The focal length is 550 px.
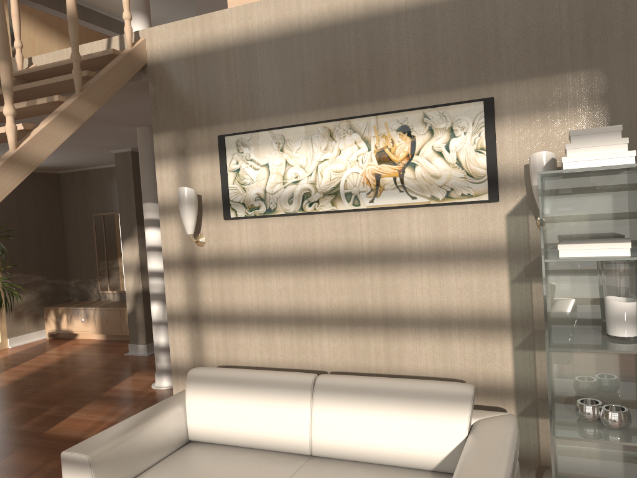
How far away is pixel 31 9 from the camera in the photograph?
5.07 m

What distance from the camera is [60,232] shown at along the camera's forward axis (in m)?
8.23

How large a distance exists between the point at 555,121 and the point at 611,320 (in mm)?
950

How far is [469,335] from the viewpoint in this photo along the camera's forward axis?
2712 millimetres

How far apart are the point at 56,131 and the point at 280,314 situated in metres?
1.50

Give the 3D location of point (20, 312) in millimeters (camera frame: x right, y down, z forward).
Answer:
(-4083, 1003, 7567)

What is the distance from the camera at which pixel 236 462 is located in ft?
8.22

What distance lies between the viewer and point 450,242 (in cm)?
272

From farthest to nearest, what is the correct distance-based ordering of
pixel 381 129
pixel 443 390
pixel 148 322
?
pixel 148 322, pixel 381 129, pixel 443 390

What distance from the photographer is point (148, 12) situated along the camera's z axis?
5.02m

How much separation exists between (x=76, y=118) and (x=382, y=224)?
1.68 metres

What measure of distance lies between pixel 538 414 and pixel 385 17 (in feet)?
6.81

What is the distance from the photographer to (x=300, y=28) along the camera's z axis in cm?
296

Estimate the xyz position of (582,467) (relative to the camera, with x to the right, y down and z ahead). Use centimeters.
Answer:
(110, 95, 229)

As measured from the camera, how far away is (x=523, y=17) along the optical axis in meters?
2.52

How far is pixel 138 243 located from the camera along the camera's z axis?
6383mm

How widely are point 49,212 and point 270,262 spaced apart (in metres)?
6.17

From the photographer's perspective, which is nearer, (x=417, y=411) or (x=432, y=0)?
(x=417, y=411)

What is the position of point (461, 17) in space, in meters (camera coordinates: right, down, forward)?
(0.68, -1.06, 2.63)

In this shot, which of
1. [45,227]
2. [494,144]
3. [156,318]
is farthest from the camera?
[45,227]

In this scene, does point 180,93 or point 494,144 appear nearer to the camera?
point 494,144

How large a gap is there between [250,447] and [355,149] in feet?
5.16

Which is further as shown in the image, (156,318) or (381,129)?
(156,318)
